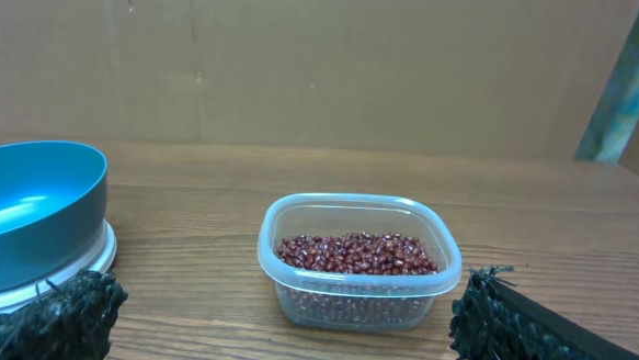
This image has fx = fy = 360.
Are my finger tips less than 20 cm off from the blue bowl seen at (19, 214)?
No.

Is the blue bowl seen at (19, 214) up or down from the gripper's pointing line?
Down.

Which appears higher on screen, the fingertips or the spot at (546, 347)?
The fingertips.

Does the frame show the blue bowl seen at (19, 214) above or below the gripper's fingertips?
Above.

